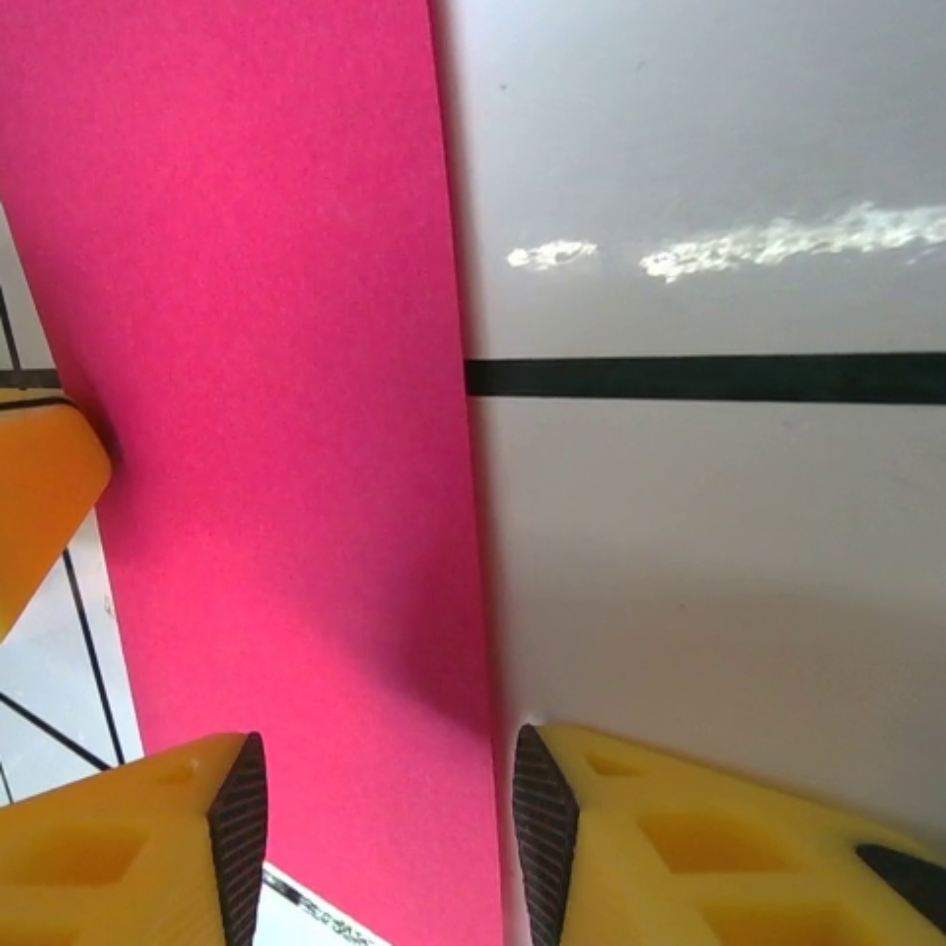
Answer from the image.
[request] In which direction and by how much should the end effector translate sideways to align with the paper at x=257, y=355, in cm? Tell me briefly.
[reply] Measured sideways from the fingers, the position of the paper at x=257, y=355 is 1.8 centimetres left.
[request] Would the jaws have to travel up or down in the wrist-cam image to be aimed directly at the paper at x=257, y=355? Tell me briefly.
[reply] In the gripper's camera frame, the direction toward the paper at x=257, y=355 is up.
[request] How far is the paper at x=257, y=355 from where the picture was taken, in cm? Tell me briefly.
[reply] Looking through the camera, the paper at x=257, y=355 is about 10.7 centimetres away.
